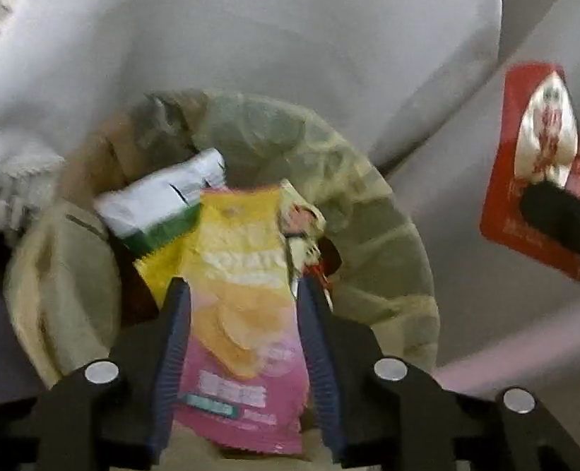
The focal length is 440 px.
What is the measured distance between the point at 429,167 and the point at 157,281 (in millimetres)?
269

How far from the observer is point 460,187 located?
0.36m

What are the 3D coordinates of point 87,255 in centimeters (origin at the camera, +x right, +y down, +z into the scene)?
(-8.1, 0.9, 16.2)

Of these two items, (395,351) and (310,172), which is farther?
(310,172)

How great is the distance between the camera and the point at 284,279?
209 mm

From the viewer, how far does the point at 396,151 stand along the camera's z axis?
1.353 feet

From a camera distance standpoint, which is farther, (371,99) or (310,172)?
(371,99)

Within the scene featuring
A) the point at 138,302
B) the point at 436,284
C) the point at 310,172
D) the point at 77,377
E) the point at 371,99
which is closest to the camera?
the point at 77,377

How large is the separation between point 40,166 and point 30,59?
0.07 meters

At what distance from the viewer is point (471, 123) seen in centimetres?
33.2

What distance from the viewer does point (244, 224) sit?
221 millimetres

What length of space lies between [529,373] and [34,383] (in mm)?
362

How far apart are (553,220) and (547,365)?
0.785 ft

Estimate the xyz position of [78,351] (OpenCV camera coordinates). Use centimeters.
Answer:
(-7.3, 4.3, 13.6)

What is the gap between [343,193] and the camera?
27.8 centimetres

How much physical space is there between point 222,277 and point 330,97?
16.9 centimetres

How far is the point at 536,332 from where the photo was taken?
0.33 metres

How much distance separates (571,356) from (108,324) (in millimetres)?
343

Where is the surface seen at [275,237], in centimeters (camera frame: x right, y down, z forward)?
(-0.7, 0.1, 22.2)

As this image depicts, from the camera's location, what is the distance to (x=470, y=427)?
73mm

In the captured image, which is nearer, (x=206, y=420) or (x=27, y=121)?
(x=206, y=420)

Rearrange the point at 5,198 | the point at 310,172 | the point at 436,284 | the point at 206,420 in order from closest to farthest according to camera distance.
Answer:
the point at 206,420, the point at 5,198, the point at 310,172, the point at 436,284

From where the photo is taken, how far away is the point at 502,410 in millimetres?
69
